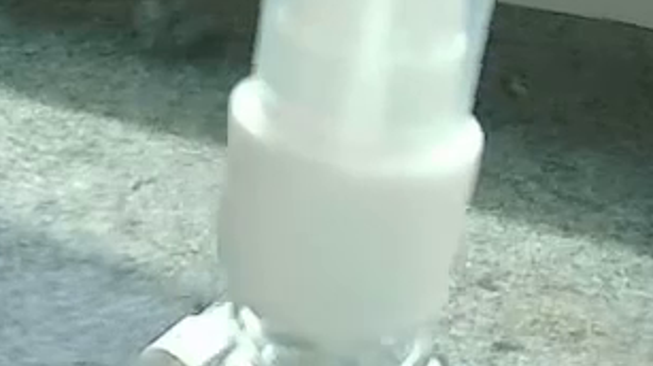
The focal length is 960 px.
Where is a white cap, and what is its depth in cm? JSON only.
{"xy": [354, 132], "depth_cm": 7.2}
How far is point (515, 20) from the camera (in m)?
0.434
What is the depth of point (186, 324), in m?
0.269
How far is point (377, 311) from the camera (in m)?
0.080
